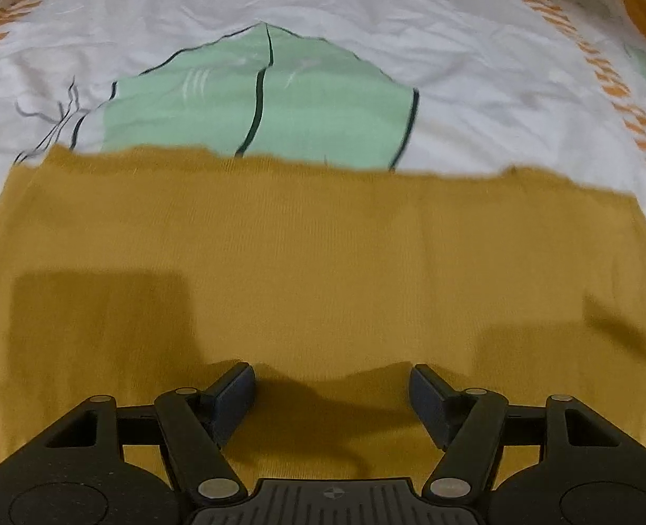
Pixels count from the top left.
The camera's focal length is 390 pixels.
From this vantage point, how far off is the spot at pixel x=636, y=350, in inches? Looks like 6.3 inches.
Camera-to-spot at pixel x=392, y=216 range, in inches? Approximately 7.6 inches.
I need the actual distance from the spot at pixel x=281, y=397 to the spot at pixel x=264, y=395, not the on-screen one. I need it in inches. My estimate is 0.3 inches.
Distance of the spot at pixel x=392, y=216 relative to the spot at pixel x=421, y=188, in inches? Just about 1.1 inches.
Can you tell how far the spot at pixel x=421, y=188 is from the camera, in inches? I'd estimate 8.0 inches.
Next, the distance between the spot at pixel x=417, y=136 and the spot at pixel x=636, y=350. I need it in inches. About 7.3 inches.
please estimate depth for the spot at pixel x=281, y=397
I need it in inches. I'd say 5.5 inches.
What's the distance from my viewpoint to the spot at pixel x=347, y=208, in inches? About 7.6 inches.
